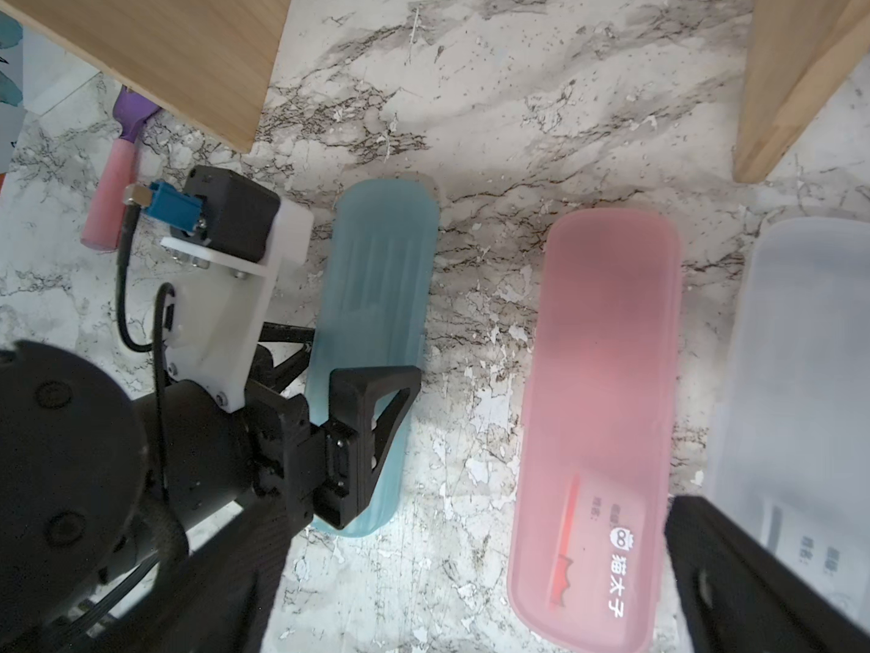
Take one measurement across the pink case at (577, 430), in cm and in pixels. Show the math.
Physical size ≈ 7.5 cm
Endpoints: (524, 425), (670, 439)
Apparent size = √((670 - 524)² + (439 - 425)²) = 147 px
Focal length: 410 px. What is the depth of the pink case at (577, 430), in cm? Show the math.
Depth = focal length × physical size / apparent size = 410 × 7.5 / 147 = 20.9 cm
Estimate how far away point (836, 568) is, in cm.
18.0
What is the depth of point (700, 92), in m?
0.25
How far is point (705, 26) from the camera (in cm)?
25.7
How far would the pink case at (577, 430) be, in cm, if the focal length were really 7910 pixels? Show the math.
Depth = focal length × physical size / apparent size = 7910 × 7.5 / 147 = 403.6 cm
